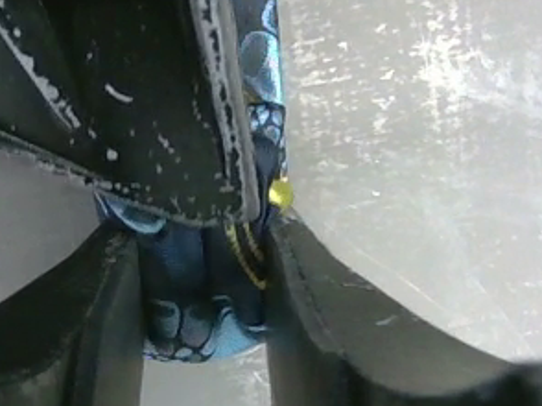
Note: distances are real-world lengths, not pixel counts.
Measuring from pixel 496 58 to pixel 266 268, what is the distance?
2.68 inches

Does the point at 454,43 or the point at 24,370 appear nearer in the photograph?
the point at 24,370

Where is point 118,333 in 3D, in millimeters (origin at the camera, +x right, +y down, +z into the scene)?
(-20, 17, 96)

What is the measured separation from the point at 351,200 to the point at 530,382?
0.412ft

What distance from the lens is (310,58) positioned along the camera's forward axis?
15.0 cm

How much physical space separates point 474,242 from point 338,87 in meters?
0.047

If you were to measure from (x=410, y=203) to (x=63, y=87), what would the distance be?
0.300 ft

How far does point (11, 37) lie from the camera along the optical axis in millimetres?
85

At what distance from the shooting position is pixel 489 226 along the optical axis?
165mm

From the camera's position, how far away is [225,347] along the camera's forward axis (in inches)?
5.42

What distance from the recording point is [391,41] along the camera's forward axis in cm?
15.1

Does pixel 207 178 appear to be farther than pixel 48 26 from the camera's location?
Yes

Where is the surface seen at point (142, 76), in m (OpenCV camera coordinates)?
(-0.017, -0.017, 0.094)

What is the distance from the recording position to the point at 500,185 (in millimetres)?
163

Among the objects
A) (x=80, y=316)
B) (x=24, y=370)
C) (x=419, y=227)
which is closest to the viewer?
(x=24, y=370)

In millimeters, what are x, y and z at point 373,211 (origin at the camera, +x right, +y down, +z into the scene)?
(22, 1, 162)

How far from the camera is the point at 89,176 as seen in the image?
0.107 m

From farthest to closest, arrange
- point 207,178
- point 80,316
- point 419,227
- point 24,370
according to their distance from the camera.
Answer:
point 419,227 → point 207,178 → point 80,316 → point 24,370

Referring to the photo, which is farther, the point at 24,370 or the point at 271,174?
the point at 271,174

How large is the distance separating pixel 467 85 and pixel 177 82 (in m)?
0.081

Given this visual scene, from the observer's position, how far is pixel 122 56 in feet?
0.297

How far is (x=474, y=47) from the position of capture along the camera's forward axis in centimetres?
15.3
